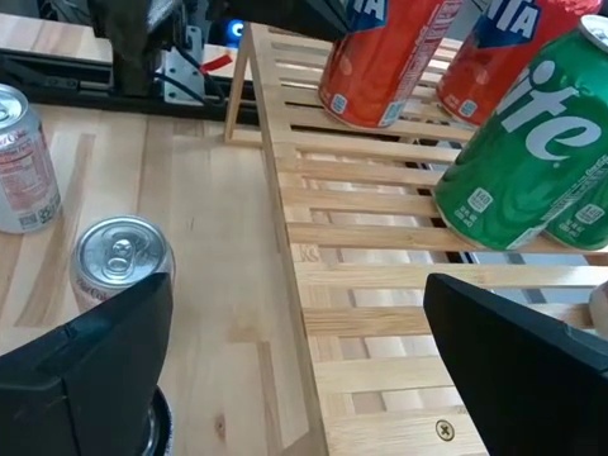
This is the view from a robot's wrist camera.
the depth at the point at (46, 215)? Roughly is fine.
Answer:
355 mm
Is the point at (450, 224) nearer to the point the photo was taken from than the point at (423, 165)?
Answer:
yep
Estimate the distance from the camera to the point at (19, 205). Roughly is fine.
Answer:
324 mm
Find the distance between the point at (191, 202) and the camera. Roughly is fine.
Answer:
436 mm
